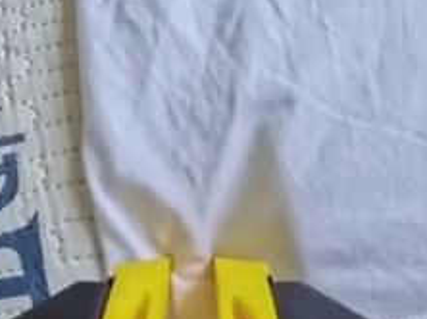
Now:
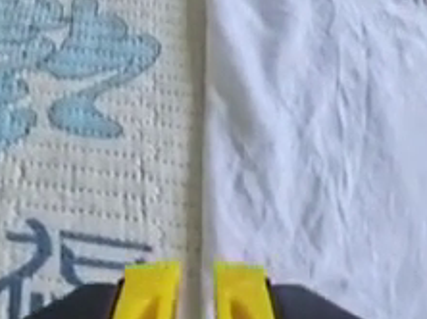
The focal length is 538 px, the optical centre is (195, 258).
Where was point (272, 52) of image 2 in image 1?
out of view
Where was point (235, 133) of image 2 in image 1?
out of view
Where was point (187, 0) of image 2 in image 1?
out of view
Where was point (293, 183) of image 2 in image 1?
out of view
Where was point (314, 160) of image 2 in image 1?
out of view
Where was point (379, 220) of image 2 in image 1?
out of view
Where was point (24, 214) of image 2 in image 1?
out of view
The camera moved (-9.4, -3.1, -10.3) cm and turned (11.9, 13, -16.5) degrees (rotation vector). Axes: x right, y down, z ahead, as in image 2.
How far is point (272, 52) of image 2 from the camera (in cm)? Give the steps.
In image 1: out of view, so can't triangulate
Estimated depth ≈ 41.9 cm
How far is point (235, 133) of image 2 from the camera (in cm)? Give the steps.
In image 1: out of view, so can't triangulate
Estimated depth ≈ 37.4 cm
